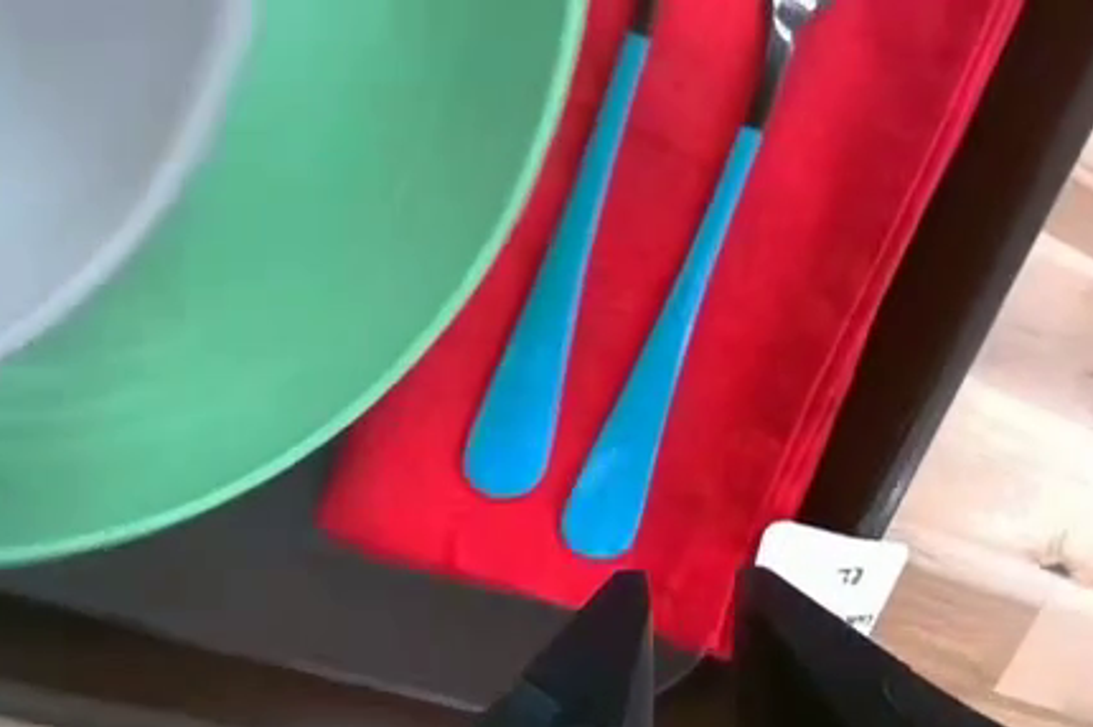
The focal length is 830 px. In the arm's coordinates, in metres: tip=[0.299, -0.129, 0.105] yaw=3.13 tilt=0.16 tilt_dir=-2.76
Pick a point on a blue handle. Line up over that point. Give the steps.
Blue handle: pixel (611, 486)
Going straight down, the gripper lands at: (588, 419)
Gap right in the image ~ 0.006 m
Gap up in the image ~ -0.018 m
Image right, in the arm's axes = (cos(yaw), sin(yaw)) = (cos(3.13), sin(3.13)) = (-1.000, 0.012)
Image up, in the arm's axes = (-sin(yaw), cos(yaw)) = (-0.012, -1.000)
Move = gap right * image right + gap up * image up = 0.006 * (-1.000, 0.012) + (-0.018) * (-0.012, -1.000) = (-0.006, 0.018) m
New position = tip + move = (0.299, -0.129) + (-0.006, 0.018) = (0.293, -0.111) m
Length of the move = sqrt((-0.006)**2 + 0.018**2) = 0.019 m
Lined up before the move (within 0.02 m)? 0.019 < 0.02, so yes
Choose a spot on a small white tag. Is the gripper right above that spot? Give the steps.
Small white tag: pixel (842, 570)
Going straight down, the gripper lands at: (588, 419)
Gap right in the image ~ 0.067 m
Gap up in the image ~ -0.042 m
Image right, in the arm's axes = (cos(yaw), sin(yaw)) = (cos(3.13), sin(3.13)) = (-1.000, 0.012)
Image up, in the arm's axes = (-sin(yaw), cos(yaw)) = (-0.012, -1.000)
Move = gap right * image right + gap up * image up = 0.067 * (-1.000, 0.012) + (-0.042) * (-0.012, -1.000) = (-0.066, 0.043) m
New position = tip + move = (0.299, -0.129) + (-0.066, 0.043) = (0.233, -0.086) m
Length of the move = sqrt((-0.066)**2 + 0.043**2) = 0.079 m
Lined up (within 0.02 m)? 0.079 >= 0.02, so no
